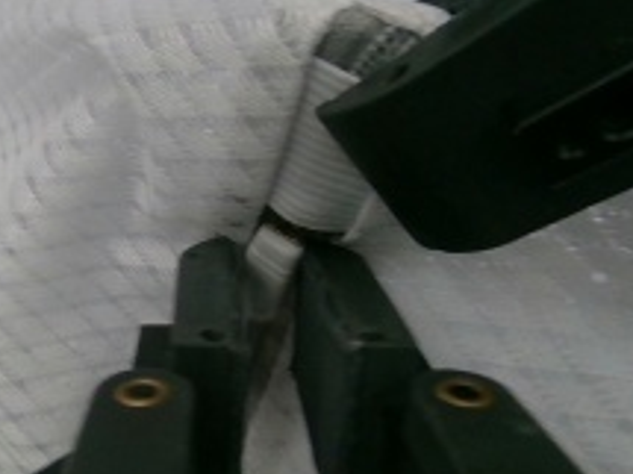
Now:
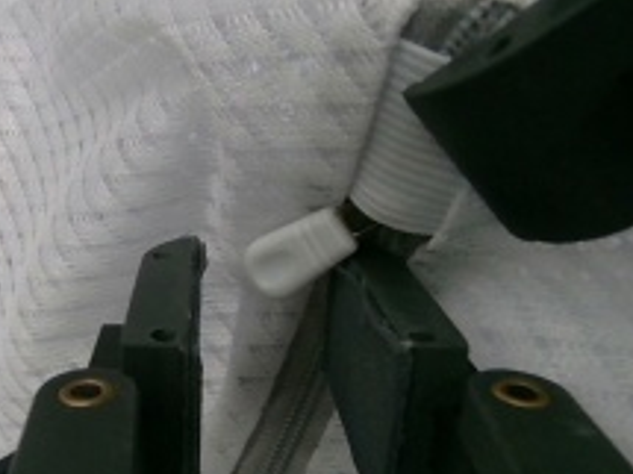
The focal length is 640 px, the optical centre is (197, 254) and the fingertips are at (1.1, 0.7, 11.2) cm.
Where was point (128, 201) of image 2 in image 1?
[53, 205]
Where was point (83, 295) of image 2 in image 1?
[24, 303]
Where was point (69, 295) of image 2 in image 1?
[10, 298]
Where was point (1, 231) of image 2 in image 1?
out of view
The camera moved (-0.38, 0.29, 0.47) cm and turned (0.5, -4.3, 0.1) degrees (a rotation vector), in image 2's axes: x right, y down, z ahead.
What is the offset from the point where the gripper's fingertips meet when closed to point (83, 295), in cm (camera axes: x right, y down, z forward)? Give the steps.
In image 1: (24, 303)
Lens distortion: small, but the parallax is too slight for a reliable depth
Depth ≈ 12.6 cm
Right of the camera = (x - centre x) · depth / focal length = (83 - 197) · 12.6 / 640 = -2.2 cm
Down from the camera = (y - centre y) · depth / focal length = (295 - 254) · 12.6 / 640 = 0.8 cm
Offset = (right, down, depth) - fingertips = (-2.2, 0.8, 12.6) - (1.1, 0.7, 11.2) = (-3.3, 0.1, 1.4) cm
If I closed now, would that point be between the fingertips? maybe
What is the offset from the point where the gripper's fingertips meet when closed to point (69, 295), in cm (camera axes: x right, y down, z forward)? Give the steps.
In image 1: (10, 298)
Lens distortion: small
Without the rotation = (10, 298) rotated by (-0.5, 4.3, -0.1) degrees = (61, 303)
Disparity in x = 61 - 69 = -8 px, too small to triangulate
Depth ≈ 12.7 cm
Right of the camera = (x - centre x) · depth / focal length = (69 - 197) · 12.7 / 640 = -2.5 cm
Down from the camera = (y - centre y) · depth / focal length = (295 - 254) · 12.7 / 640 = 0.8 cm
Offset = (right, down, depth) - fingertips = (-2.5, 0.8, 12.7) - (1.1, 0.7, 11.2) = (-3.6, 0.1, 1.5) cm
If I closed now, would that point be between the fingertips? maybe
